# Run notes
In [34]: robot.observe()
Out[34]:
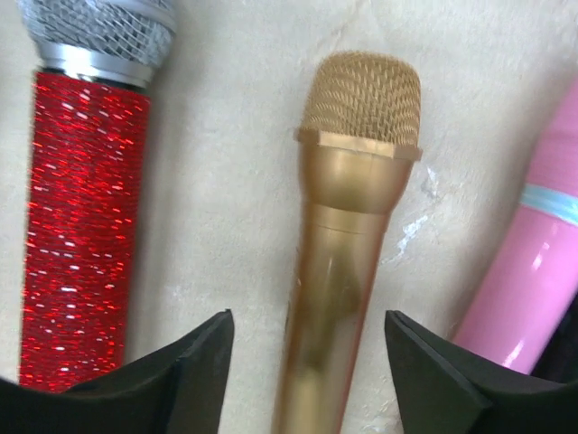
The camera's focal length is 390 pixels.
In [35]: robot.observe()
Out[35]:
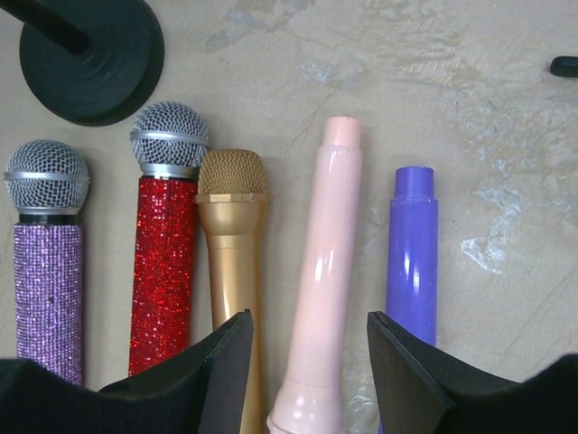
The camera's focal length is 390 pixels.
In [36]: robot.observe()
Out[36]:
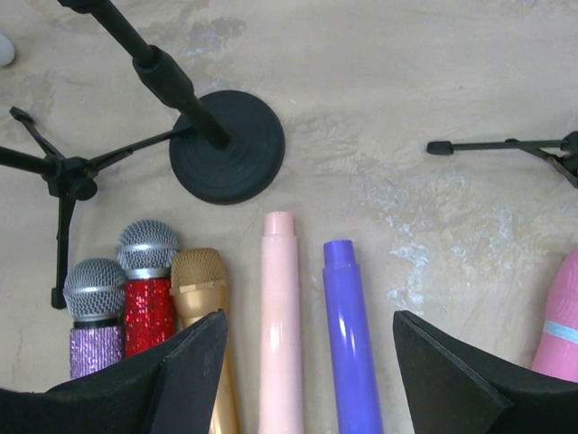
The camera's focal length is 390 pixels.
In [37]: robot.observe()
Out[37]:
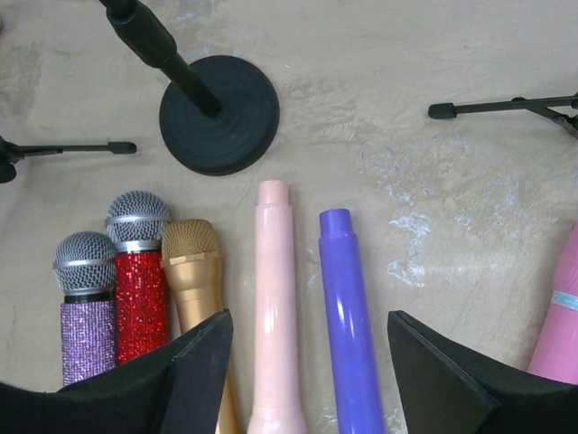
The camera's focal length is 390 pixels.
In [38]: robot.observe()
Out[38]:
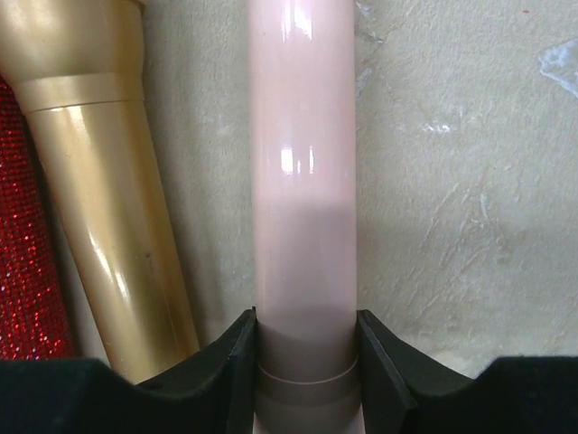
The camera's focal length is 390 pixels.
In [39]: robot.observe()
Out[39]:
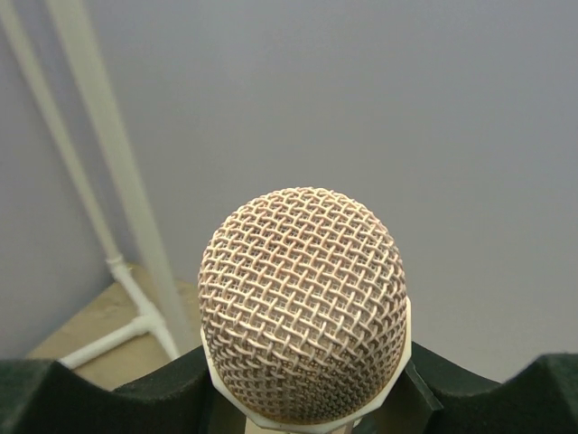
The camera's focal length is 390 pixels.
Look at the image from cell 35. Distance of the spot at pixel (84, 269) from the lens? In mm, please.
313

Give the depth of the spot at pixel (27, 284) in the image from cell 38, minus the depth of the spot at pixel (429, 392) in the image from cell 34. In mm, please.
58

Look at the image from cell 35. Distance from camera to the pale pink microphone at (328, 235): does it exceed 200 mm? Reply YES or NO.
YES

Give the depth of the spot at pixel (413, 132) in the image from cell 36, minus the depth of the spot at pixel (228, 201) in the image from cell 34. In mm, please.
167

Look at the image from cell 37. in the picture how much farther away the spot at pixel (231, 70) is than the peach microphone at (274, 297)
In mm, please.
52

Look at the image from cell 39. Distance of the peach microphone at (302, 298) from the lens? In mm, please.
77

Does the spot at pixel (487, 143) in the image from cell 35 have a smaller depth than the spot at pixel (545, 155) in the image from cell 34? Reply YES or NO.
NO

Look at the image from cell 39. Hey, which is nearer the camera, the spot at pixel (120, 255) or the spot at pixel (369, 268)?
spot at pixel (369, 268)

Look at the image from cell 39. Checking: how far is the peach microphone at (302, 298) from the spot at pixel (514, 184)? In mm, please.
436

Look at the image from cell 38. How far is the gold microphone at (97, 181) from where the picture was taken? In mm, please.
128

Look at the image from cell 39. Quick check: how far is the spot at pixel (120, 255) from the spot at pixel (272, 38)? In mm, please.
580

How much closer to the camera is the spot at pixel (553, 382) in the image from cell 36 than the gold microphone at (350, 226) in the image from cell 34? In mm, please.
71

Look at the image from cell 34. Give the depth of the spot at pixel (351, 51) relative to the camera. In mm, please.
173

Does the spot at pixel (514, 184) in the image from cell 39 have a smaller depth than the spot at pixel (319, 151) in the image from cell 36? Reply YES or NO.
NO

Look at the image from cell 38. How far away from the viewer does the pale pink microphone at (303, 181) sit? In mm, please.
111

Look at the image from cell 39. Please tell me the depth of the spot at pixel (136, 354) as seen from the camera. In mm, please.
701

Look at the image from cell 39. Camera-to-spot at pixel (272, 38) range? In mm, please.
481

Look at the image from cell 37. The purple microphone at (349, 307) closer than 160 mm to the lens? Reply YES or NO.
NO

